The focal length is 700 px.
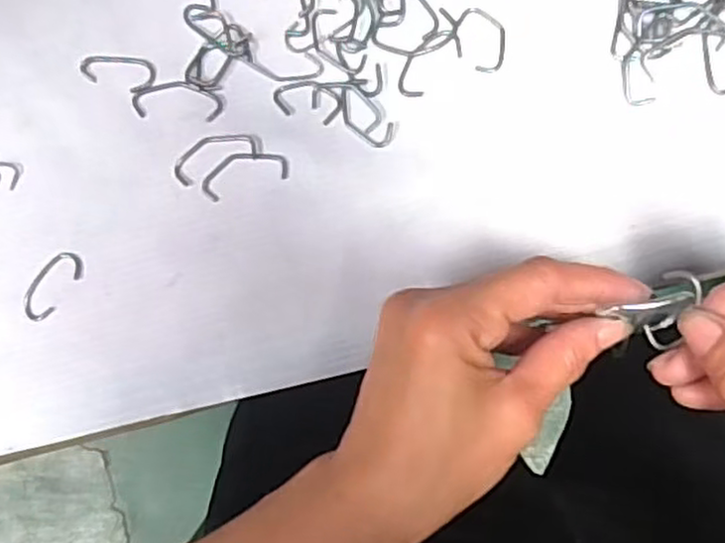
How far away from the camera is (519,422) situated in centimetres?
24.2

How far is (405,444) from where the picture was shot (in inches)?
9.24

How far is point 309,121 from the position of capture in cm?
31.9

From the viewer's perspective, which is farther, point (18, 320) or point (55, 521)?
point (55, 521)

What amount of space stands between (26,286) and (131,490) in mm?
875

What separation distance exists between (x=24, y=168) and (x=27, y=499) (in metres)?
0.948

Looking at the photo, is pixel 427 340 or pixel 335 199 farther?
pixel 335 199

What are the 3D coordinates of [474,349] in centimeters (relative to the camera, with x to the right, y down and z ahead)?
(3.7, 2.6, 23.3)

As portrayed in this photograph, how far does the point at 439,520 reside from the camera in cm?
23.8

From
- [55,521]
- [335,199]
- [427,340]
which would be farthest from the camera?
[55,521]

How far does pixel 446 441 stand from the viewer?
9.16 inches

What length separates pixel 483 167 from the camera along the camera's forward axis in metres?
0.315

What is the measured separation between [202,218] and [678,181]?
211 mm

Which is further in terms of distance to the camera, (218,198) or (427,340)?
(218,198)

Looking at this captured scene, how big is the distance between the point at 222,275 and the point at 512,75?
159 mm

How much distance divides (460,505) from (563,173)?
0.505ft

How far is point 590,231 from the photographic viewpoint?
0.311 meters

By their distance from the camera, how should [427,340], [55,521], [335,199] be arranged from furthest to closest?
[55,521]
[335,199]
[427,340]

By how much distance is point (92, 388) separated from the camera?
31.6 cm

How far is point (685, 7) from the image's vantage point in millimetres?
313

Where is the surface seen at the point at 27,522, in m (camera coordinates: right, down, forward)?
(-0.533, 0.400, 1.102)

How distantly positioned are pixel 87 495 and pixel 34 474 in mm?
90

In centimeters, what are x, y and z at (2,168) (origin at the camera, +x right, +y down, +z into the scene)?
(-17.0, -4.9, 32.7)
